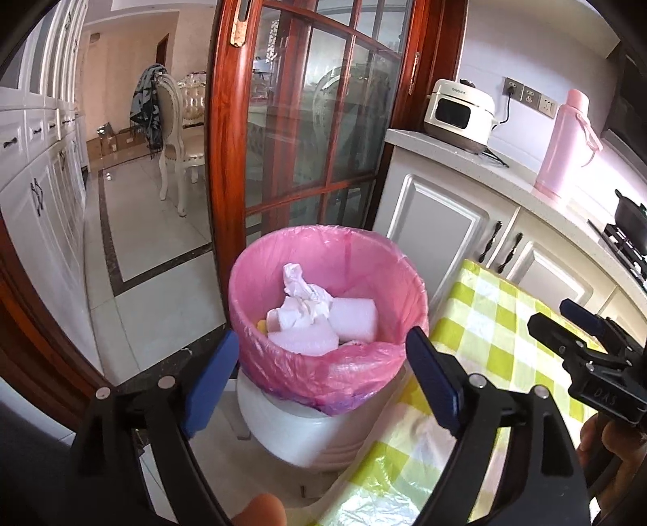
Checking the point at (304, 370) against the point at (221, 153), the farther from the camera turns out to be the point at (221, 153).
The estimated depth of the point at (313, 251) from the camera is 15.3 inches.
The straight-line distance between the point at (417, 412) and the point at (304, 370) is 6.3 inches.
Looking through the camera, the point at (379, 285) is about 14.8 inches away.
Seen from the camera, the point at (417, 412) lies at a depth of 9.4 inches.
